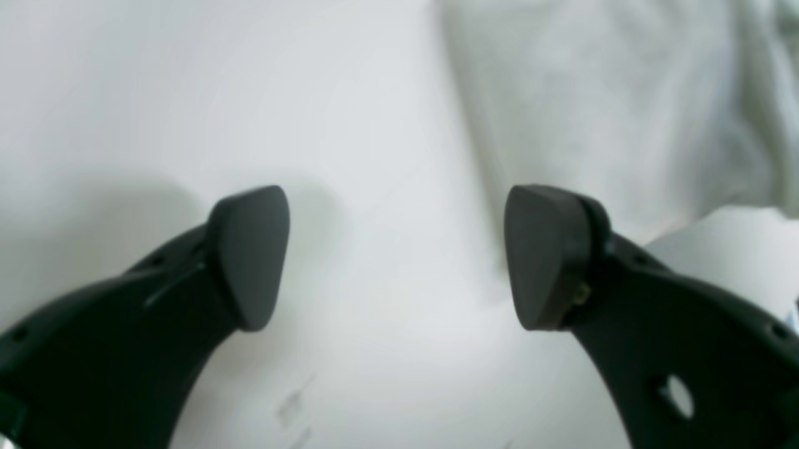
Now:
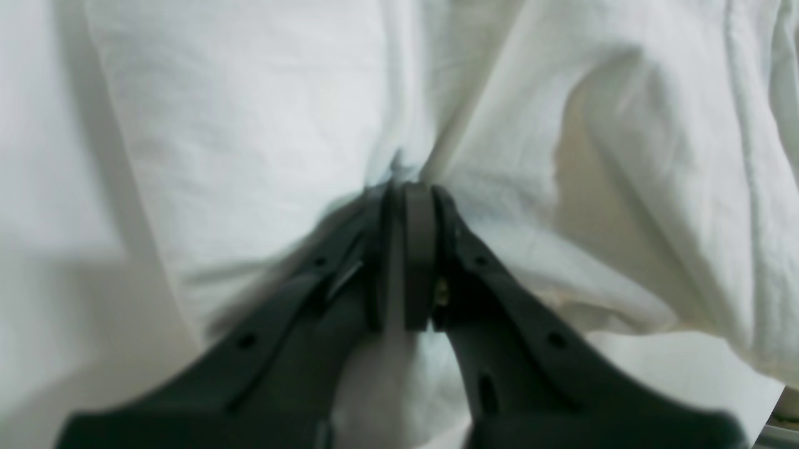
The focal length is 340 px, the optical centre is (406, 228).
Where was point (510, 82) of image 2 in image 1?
[446, 186]
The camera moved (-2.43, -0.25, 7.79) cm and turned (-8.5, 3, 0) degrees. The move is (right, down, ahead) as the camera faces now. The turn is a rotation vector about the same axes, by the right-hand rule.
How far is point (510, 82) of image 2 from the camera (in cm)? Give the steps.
In image 1: (446, 186)
Lens distortion: small
Corrected for the turn = (446, 186) rotated by (8.5, -3, 0) degrees = (429, 134)
Shift in x = 429 - 510 = -81 px
Pixels from centre = 429 - 406 = 23 px
Depth = (focal length * move right - pixels from centre * move ahead) / shift = (340 * (-2.43) - 23 * 7.79) / (-81) = (-826.2 - 179.17) / (-81) = -1005.37 / (-81) = 12.4 cm
